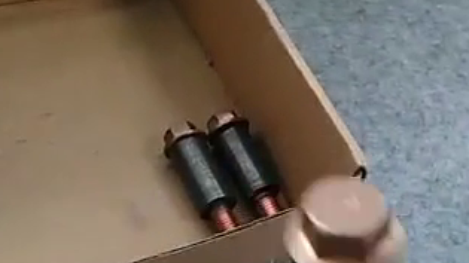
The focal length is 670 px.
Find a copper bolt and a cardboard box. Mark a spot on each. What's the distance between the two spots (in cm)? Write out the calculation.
Copper bolt: pixel (344, 235), depth ~ 10.6 cm
Cardboard box: pixel (17, 220), depth ~ 28.3 cm
Offset in the image plane ~ 12.6 cm
Depth offset = 28.3 - 10.6 = 17.7 cm
Straight-line distance = sqrt(offset in the image plane**2 + depth offset**2) = sqrt(12.6**2 + 17.7**2) = 21.7 cm
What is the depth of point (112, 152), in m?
0.310
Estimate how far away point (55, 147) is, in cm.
30.4
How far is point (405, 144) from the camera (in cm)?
33.6
